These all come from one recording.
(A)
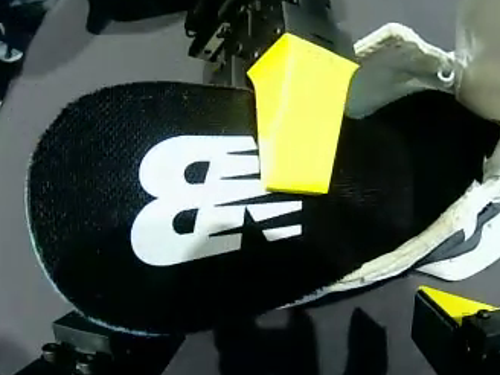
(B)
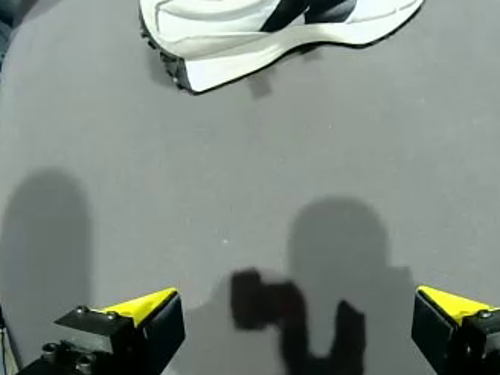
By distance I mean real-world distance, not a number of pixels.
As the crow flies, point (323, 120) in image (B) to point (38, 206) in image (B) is 273 mm.
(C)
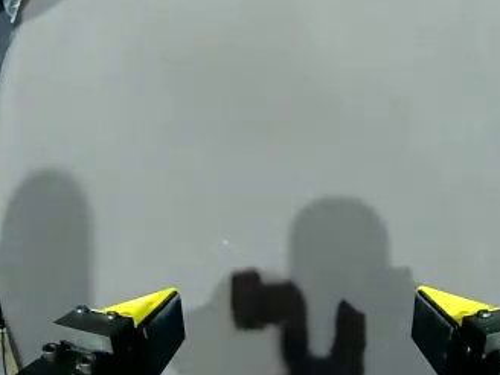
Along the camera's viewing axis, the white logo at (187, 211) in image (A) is 71 mm out.
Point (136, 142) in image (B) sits 266 mm from the camera.
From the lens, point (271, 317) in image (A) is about 179 mm away.
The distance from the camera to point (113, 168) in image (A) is 65 mm.
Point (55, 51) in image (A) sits 313 mm from the camera.
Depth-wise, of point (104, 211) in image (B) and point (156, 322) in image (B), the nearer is point (156, 322) in image (B).
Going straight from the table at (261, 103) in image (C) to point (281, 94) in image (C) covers 19 mm.
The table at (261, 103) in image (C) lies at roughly 261 mm from the camera.
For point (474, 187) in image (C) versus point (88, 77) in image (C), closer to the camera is point (474, 187) in image (C).
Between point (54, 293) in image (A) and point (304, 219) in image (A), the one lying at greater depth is point (54, 293) in image (A).
